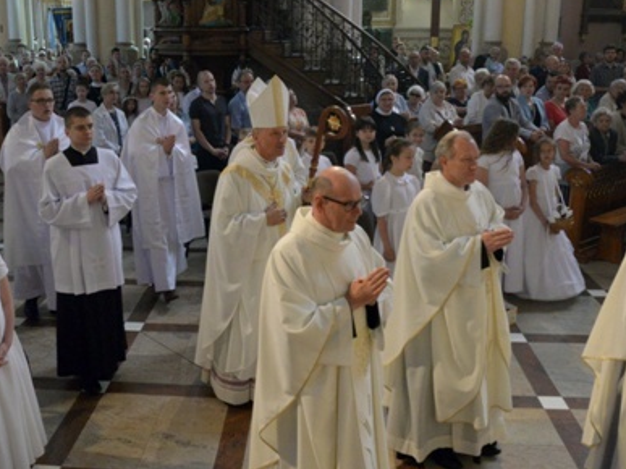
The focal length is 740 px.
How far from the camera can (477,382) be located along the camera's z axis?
4.00 metres

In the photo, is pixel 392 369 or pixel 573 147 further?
pixel 573 147

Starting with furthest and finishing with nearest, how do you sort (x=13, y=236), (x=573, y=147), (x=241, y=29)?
(x=241, y=29) > (x=573, y=147) > (x=13, y=236)

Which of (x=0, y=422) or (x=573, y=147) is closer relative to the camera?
(x=0, y=422)

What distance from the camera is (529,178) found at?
6.96 metres

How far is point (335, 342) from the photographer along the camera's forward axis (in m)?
2.94

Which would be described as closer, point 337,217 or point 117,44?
point 337,217

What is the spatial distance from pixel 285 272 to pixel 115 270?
2385 mm

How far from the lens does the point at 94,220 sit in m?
4.87

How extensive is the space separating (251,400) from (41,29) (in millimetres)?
31798

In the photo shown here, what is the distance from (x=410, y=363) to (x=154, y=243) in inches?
125

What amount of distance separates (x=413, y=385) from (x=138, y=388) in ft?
6.71

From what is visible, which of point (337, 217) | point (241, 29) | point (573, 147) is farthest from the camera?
point (241, 29)

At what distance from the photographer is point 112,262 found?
493 centimetres

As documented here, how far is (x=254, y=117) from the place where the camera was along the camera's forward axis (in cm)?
448

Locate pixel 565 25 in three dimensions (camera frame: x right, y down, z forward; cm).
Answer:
(612, -512, 1832)

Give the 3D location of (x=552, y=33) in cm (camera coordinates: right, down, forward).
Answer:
(511, -433, 1610)

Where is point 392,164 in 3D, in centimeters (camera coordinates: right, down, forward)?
(65, -58, 611)

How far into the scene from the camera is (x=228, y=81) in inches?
485

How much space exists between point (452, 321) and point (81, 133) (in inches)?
105

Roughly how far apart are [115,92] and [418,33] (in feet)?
52.6

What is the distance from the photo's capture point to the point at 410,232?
400 centimetres

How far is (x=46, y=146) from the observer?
582cm
